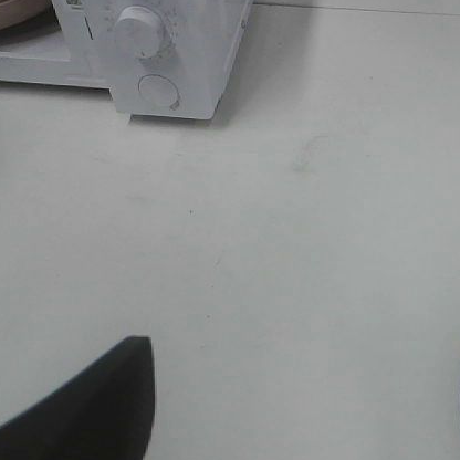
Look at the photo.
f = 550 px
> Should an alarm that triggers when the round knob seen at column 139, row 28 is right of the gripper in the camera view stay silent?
yes
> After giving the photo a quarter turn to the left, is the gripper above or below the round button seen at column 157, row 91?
above
